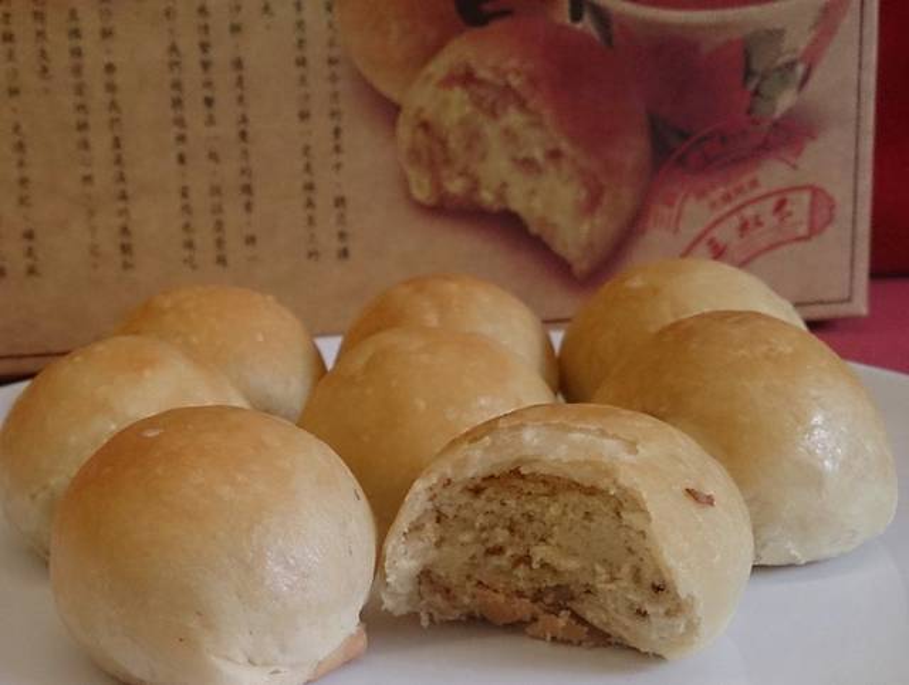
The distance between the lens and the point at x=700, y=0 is 42 cm.
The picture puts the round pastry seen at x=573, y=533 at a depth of 28 cm.
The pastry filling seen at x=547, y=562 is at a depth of 28 cm.
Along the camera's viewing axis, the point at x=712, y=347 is 30 cm out.
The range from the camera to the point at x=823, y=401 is 30 cm.
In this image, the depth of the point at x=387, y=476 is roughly 30 cm.
